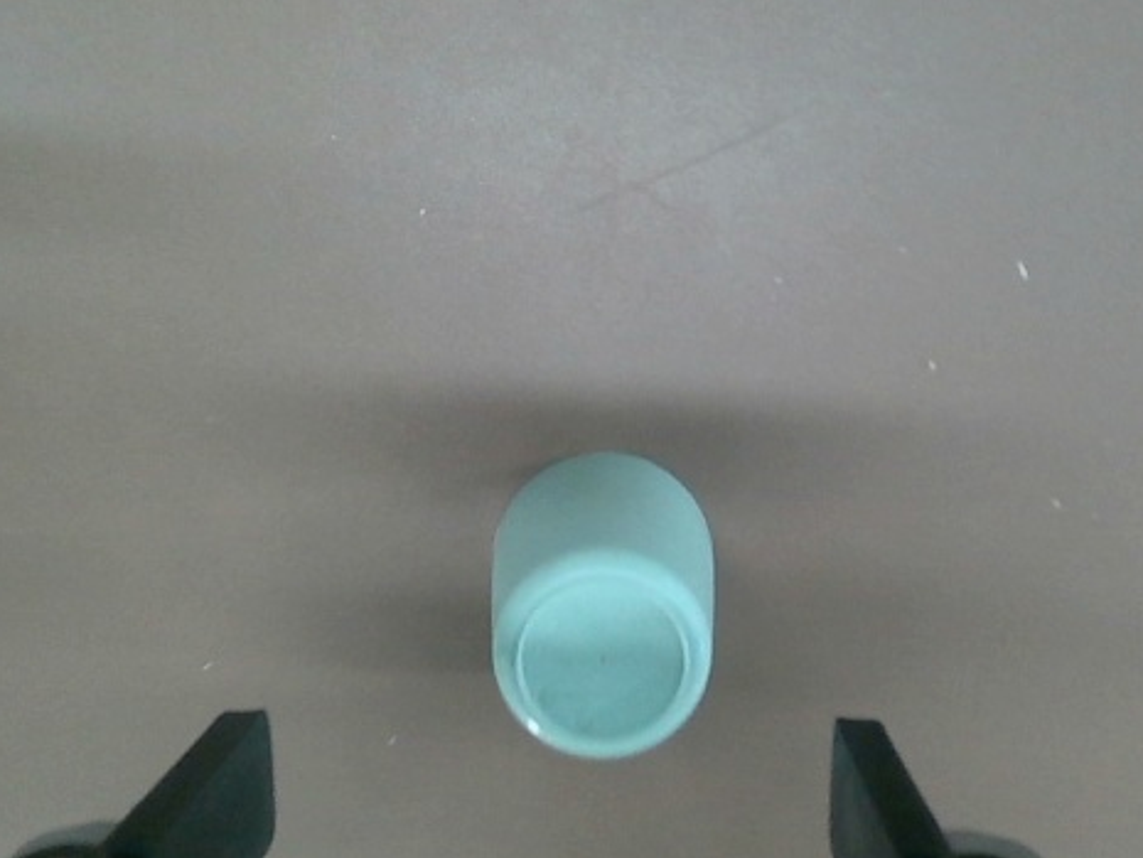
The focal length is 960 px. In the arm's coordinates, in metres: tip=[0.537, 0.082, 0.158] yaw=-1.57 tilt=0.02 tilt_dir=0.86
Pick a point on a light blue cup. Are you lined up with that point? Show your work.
Light blue cup: pixel (603, 564)
Going straight down, the gripper lands at: (582, 602)
Offset right in the picture ≈ 0.005 m
Offset up in the picture ≈ 0.009 m
Picture right, in the arm's axes = (cos(yaw), sin(yaw)) = (cos(-1.57), sin(-1.57)) = (0.001, -1.000)
Picture up, in the arm's axes = (-sin(yaw), cos(yaw)) = (1.000, 0.001)
Move = offset right × picture right + offset up × picture up = 0.005 × (0.001, -1.000) + 0.009 × (1.000, 0.001) = (0.009, -0.005) m
New position = tip + move = (0.537, 0.082) + (0.009, -0.005) = (0.546, 0.077) m
Distance to move = √(0.009² + (-0.005)²) = 0.010 m
Lined up (within 0.02 m)? 0.010 < 0.02, so yes
